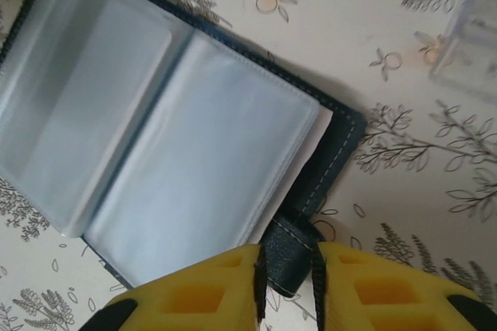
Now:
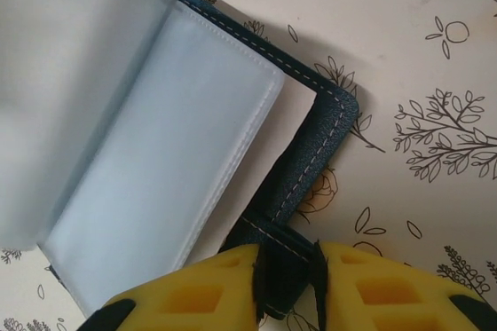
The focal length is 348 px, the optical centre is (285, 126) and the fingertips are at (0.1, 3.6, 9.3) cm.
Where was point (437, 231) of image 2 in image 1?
[376, 211]
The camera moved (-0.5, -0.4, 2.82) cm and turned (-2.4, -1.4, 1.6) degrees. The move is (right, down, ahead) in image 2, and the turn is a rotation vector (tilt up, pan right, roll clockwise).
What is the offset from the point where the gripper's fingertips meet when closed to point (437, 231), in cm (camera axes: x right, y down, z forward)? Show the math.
Same point in image 1: (376, 211)
Lens distortion: small
Without the rotation = (376, 211) rotated by (2.4, 1.4, -1.6) degrees = (386, 194)
Shift in x = 386 - 437 = -51 px
Pixels from centre = 386 - 285 = 101 px
Depth = (focal length * move right - pixels from centre * move ahead) / shift = (348 * (-0.5) - 101 * 2.82) / (-51) = (-174 - 284.82) / (-51) = -458.82 / (-51) = 9.0 cm
Right of the camera = (x - centre x) * depth / focal length = (437 - 285) * 9.0 / 348 = 3.9 cm
Down from the camera = (y - centre y) * depth / focal length = (231 - 126) * 9.0 / 348 = 2.7 cm
From the fingertips = (right, down, depth) - fingertips = (3.9, 2.7, 9.0) - (0.1, 3.6, 9.3) = (3.8, -0.9, -0.3) cm
Is that point where the fingertips would close? maybe
